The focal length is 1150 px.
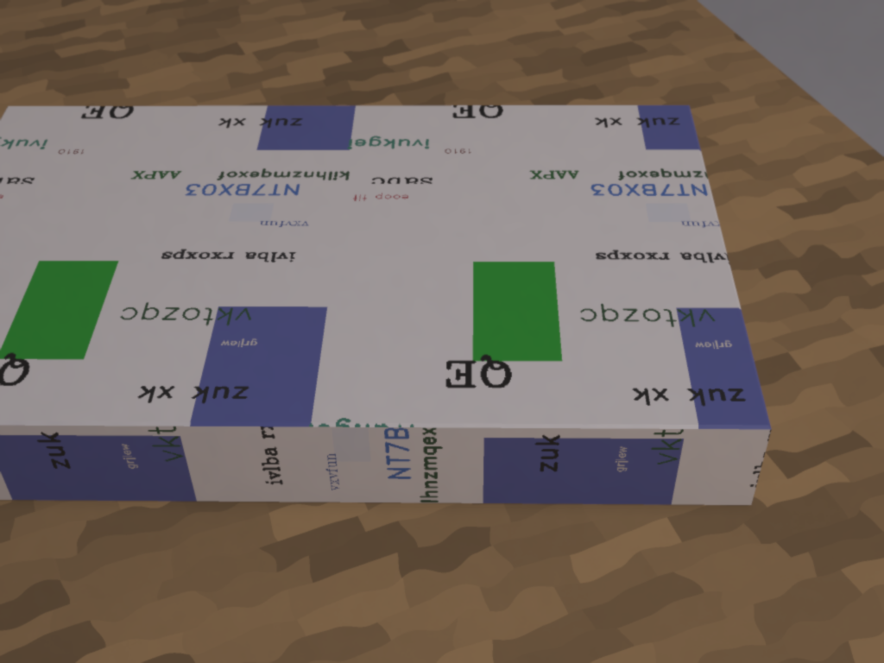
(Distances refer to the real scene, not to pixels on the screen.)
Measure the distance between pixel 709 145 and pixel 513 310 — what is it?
160 mm

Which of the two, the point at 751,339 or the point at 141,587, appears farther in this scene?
the point at 751,339

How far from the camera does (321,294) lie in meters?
0.340

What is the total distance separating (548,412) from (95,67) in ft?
0.987

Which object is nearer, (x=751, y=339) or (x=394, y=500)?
(x=394, y=500)

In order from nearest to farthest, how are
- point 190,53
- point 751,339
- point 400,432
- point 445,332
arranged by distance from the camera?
point 400,432, point 445,332, point 751,339, point 190,53

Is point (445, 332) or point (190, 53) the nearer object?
point (445, 332)

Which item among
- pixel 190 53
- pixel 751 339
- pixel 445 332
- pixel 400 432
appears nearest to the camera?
pixel 400 432

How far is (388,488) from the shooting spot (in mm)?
319

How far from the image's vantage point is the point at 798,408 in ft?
1.144

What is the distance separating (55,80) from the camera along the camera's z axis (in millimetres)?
496

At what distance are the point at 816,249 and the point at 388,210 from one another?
15.3cm

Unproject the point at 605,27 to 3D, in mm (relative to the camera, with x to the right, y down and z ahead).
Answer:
(74, -138, 523)

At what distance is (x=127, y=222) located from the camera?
36.7cm

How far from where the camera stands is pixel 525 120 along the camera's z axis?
407mm

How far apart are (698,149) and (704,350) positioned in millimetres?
100

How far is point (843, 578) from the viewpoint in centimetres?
30.4

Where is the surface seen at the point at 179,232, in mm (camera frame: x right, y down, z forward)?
(-83, -31, 363)

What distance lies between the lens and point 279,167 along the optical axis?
1.273 feet

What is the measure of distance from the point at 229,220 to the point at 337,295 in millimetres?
52

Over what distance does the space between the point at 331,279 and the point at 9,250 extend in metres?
0.102

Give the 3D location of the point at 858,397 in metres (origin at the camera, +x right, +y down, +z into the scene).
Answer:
(0.127, 0.020, 0.352)

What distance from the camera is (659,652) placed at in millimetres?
289
